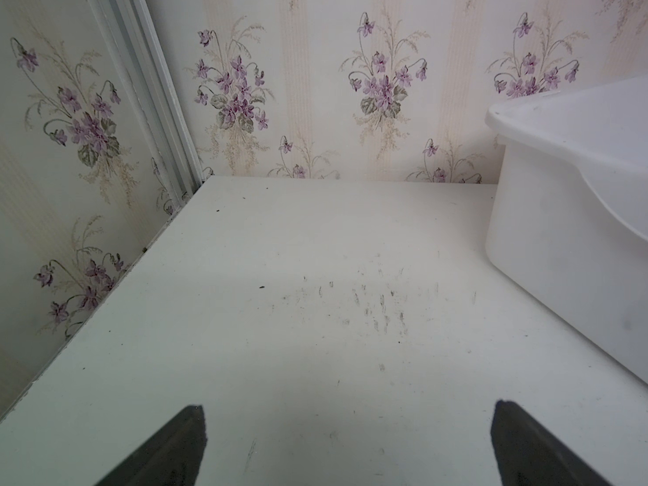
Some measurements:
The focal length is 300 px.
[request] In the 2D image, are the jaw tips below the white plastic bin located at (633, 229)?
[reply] yes
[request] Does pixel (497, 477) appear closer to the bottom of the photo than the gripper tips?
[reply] yes
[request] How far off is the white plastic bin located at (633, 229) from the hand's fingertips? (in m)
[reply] approximately 0.201m
